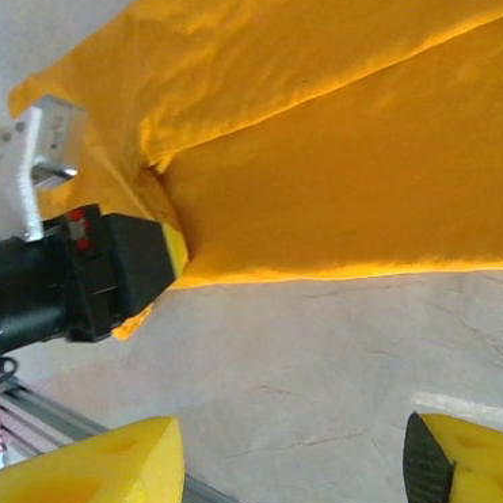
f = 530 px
Prompt: Say whether the arm needs to shift left or right to align with the cloth @ <368, 96>.
Response: Right

Prompt: Project the fingertip-to-cloth @ <368, 96> vector onto the approach axis: how long is it?
Response: 19.2 centimeters

